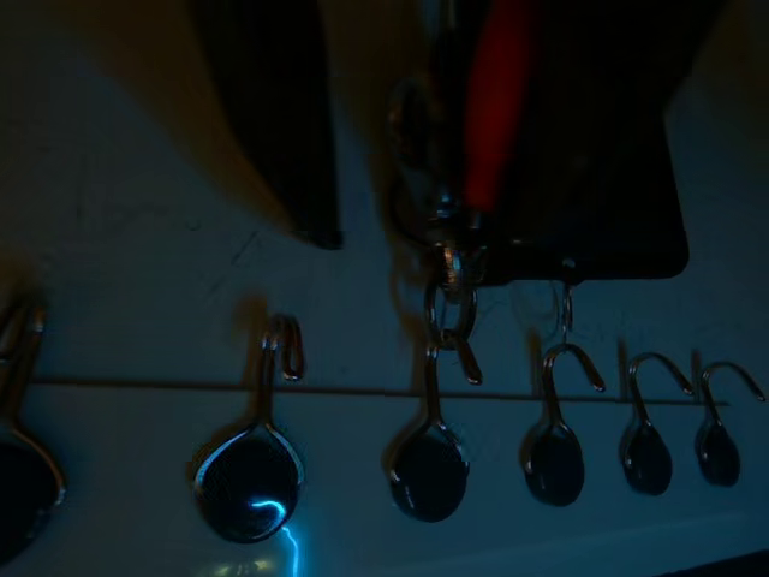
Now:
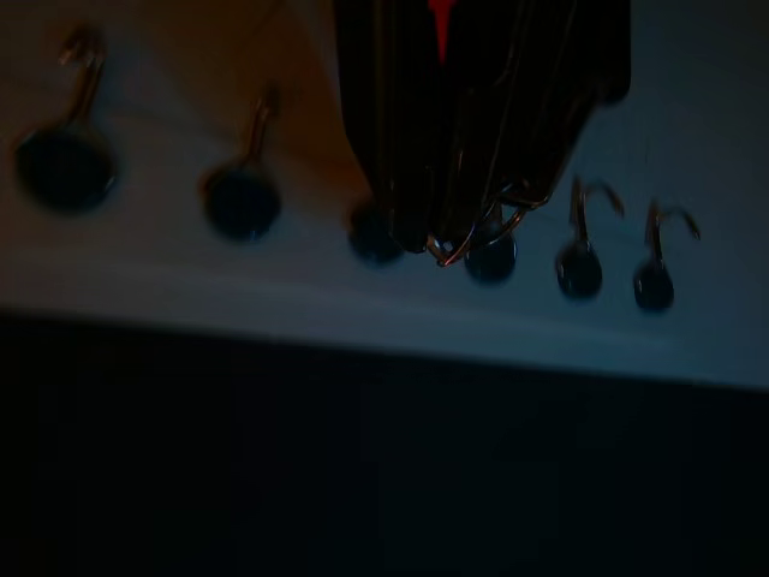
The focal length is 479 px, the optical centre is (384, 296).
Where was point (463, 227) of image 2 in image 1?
on the gripper
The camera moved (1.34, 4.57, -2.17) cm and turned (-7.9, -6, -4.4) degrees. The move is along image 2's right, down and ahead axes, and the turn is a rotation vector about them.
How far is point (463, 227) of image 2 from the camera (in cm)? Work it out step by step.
Match in image 1: it moves with the camera, so can't triangulate
Estimated depth ≈ 8.8 cm
